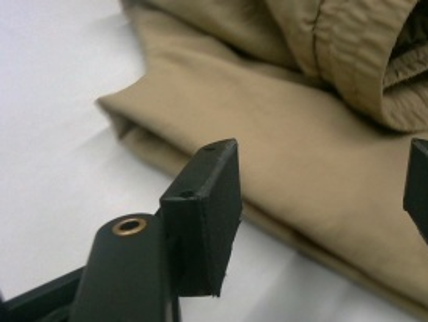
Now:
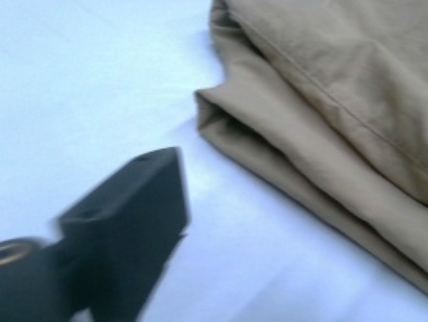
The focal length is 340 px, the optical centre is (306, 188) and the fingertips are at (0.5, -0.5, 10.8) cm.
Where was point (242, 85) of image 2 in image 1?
[158, 81]
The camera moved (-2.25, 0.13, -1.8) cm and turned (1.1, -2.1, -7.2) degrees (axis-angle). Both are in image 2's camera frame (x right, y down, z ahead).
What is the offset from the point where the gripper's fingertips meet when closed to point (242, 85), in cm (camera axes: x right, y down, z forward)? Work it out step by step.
In image 1: (158, 81)
Lens distortion: small
With the camera's turn undone = (158, 81) rotated by (-1.1, 2.1, 7.2) degrees = (187, 73)
Disparity in x = 187 − 242 = -55 px
Pixels from centre = 187 − 306 = -119 px
Depth = (focal length × move right − pixels from centre × move ahead) / disparity = (340 × (-2.25) − (-119) × (-1.8)) / (-55) = (-765 − 214.2) / (-55) = -979.2 / (-55) = 17.8 cm
Right of the camera = (x − centre x) × depth / focal length = (242 − 306) × 17.8 / 340 = -3.4 cm
Down from the camera = (y − centre y) × depth / focal length = (85 − 188) × 17.8 / 340 = -5.4 cm
From the fingertips = (right, down, depth) − fingertips = (-3.4, -5.4, 17.8) − (0.5, -0.5, 10.8) = (-3.9, -4.9, 7.0) cm
Would closing now pinch that exact spot? no
